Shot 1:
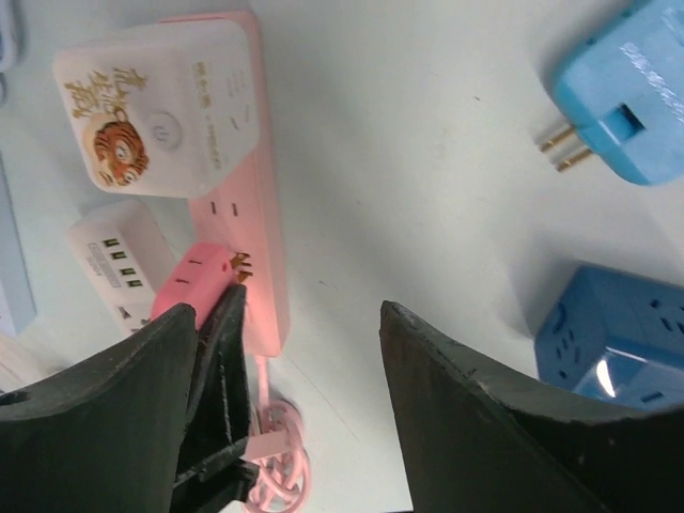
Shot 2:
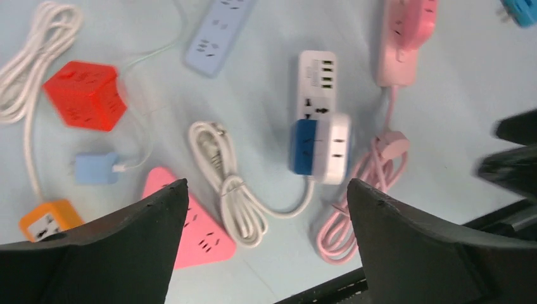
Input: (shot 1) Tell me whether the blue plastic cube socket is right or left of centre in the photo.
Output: right
